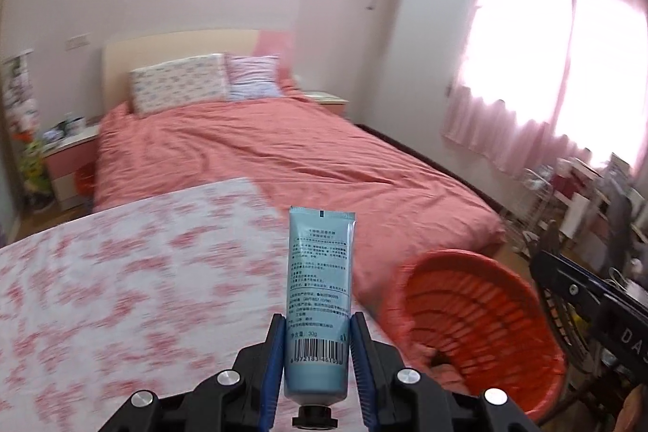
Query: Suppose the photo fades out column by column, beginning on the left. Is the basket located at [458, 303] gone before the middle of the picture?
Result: no
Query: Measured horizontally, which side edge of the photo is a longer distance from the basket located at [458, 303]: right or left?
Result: left
